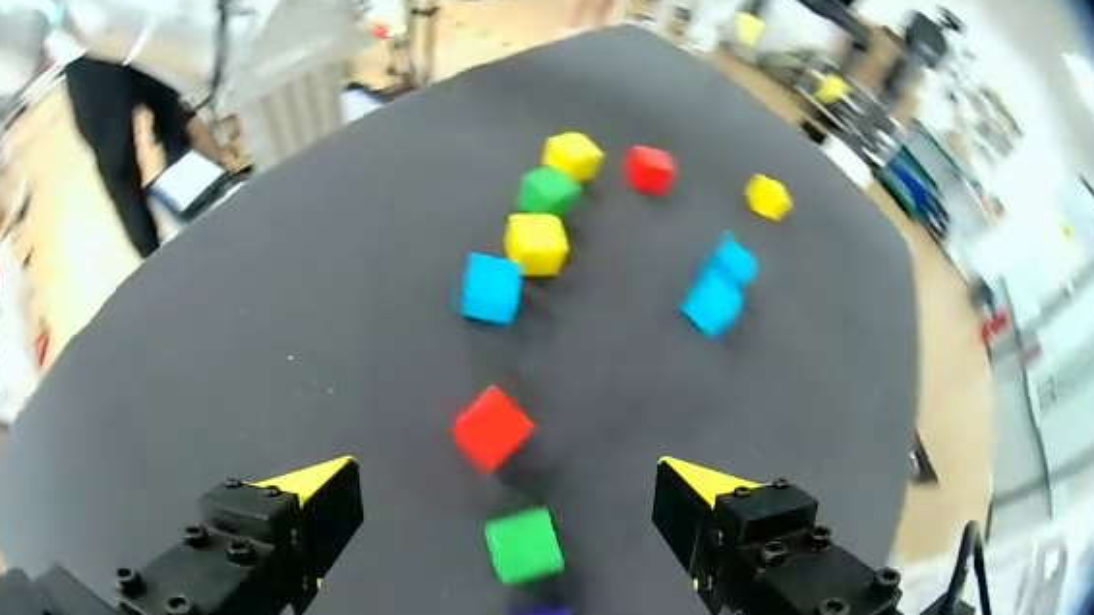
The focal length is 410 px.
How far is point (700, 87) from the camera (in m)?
0.48
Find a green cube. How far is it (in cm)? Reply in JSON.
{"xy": [524, 552], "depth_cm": 17.0}
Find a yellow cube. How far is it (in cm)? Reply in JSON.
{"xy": [538, 246], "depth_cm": 25.6}
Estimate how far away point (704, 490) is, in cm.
8.4
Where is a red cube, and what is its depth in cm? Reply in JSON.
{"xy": [491, 430], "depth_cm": 19.6}
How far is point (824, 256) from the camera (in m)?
0.36
